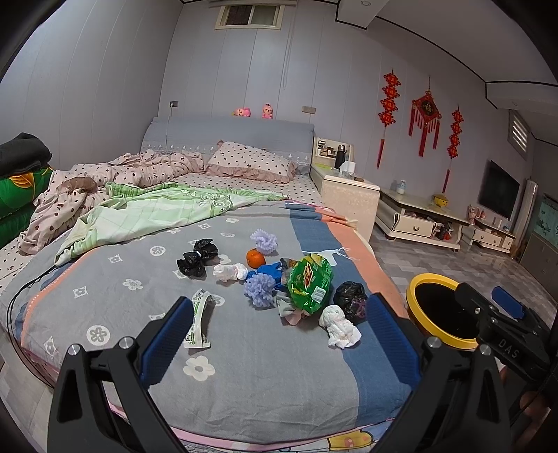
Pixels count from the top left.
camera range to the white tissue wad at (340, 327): 13 in.
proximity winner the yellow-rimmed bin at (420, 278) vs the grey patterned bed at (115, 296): The grey patterned bed.
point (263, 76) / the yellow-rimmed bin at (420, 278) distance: 103 in.
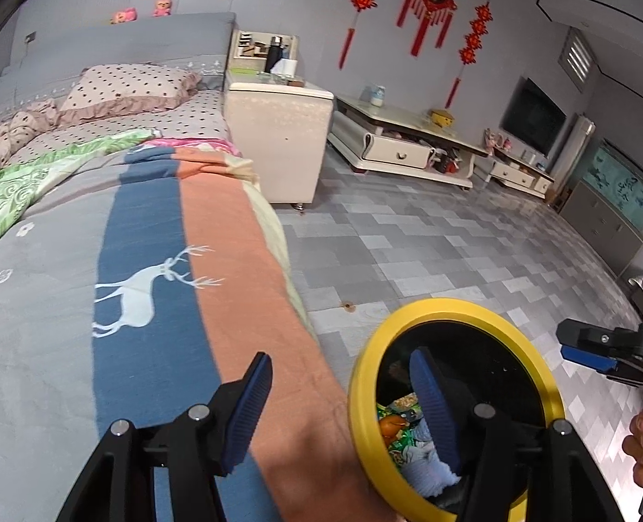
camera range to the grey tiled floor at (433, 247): 58 in.
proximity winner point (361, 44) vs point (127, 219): Point (127, 219).
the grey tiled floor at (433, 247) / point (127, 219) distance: 56 in.
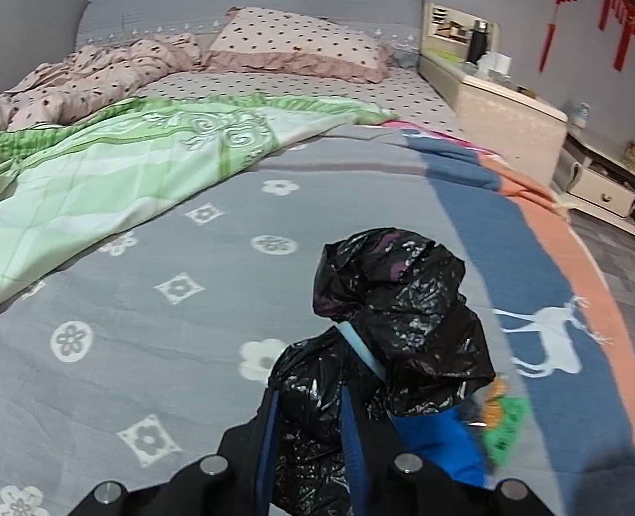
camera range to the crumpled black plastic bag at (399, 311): 5 in.
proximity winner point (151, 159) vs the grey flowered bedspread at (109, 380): The grey flowered bedspread at (109, 380).
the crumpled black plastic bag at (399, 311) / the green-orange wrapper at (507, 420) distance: 7 in.
